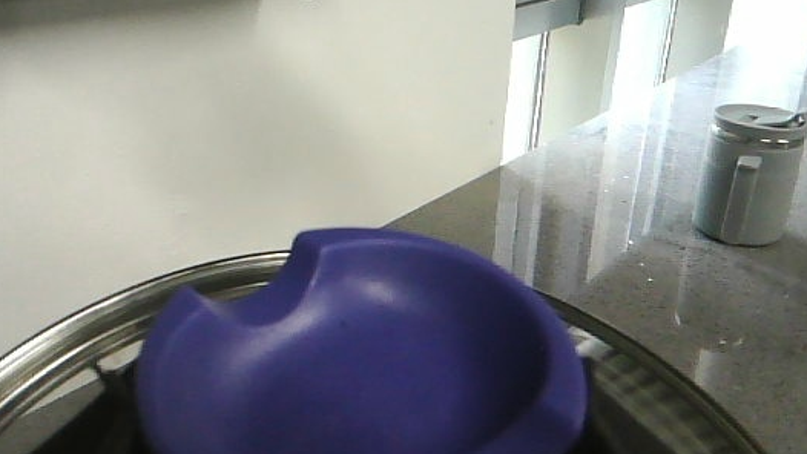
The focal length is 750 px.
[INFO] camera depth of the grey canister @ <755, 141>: 28.4 in
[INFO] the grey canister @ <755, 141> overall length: 5.5 in
